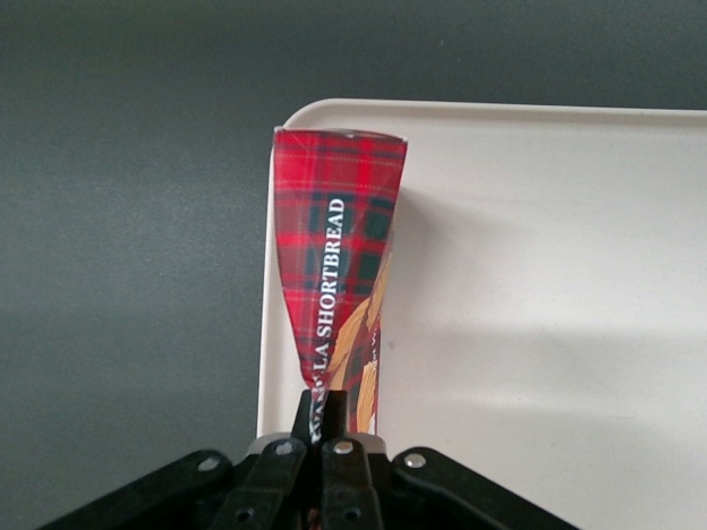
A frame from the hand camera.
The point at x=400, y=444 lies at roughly 234 mm from the camera.
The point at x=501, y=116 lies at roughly 237 mm from the camera.
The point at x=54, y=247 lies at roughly 246 mm from the camera.
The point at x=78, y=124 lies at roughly 247 mm from the camera.
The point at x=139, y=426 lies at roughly 241 mm from the camera.
